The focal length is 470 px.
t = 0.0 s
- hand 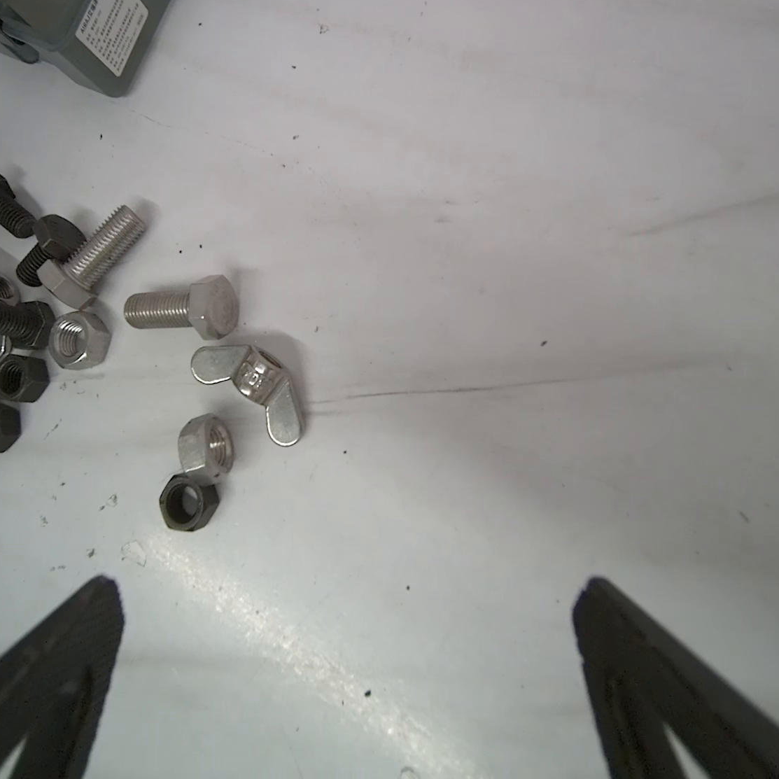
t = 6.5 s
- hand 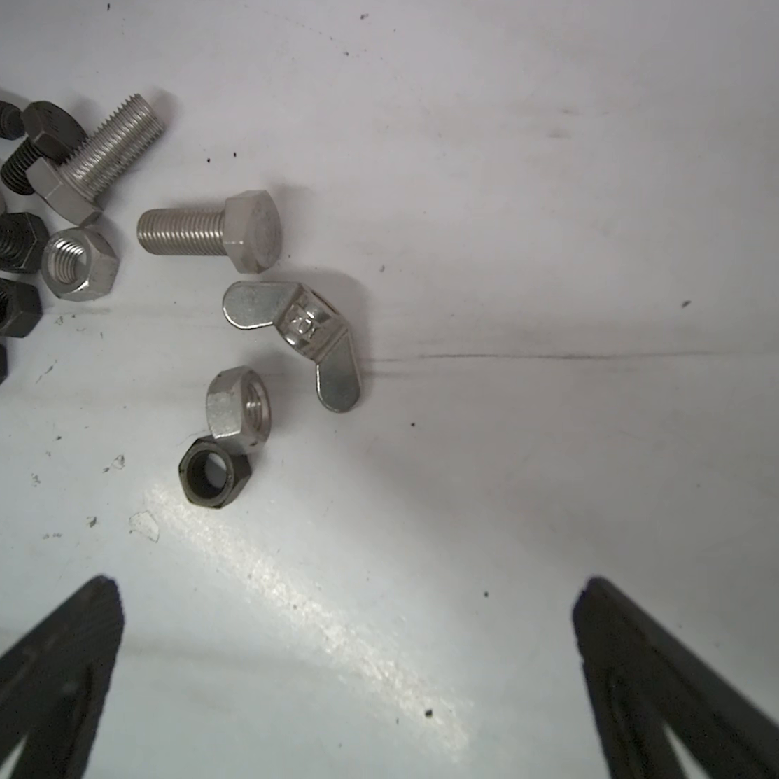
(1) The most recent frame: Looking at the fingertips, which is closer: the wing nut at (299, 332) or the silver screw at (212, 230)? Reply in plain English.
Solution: Between the wing nut at (299, 332) and the silver screw at (212, 230), the end effector is closest to the wing nut.
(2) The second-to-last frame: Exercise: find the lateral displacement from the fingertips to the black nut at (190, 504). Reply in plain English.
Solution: Lining my fingers up with the black nut at (190, 504) takes a sideways move of 6.6 cm left.
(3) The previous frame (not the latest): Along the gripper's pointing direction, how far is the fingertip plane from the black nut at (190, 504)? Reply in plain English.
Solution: Along the tool axis, the black nut at (190, 504) sits beyond the tool tip by 9.3 cm.
